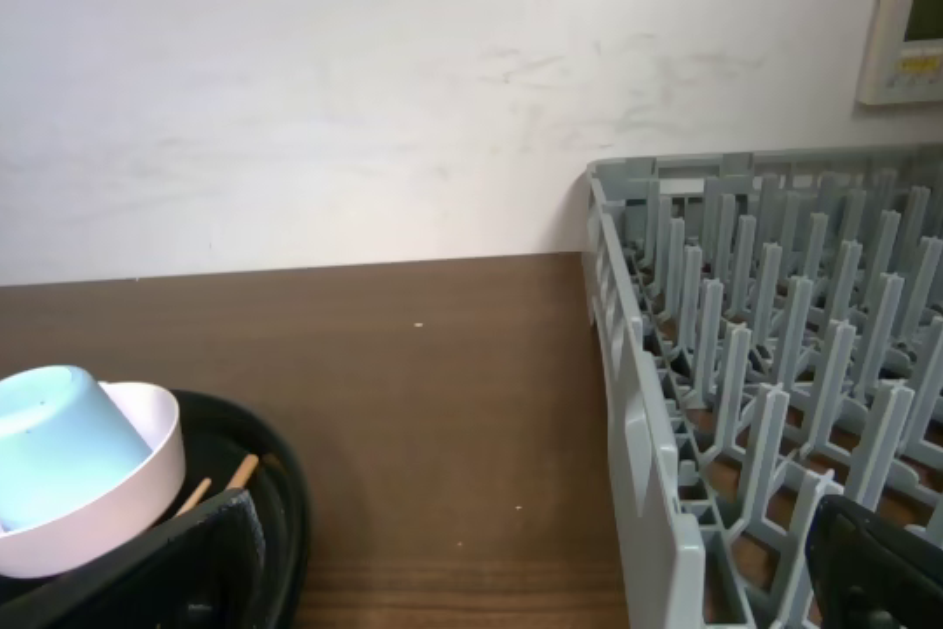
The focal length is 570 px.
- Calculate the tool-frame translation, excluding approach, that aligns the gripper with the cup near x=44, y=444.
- left by 24.1 cm; down by 10.5 cm
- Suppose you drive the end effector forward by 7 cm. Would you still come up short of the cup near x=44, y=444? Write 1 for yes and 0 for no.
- 1
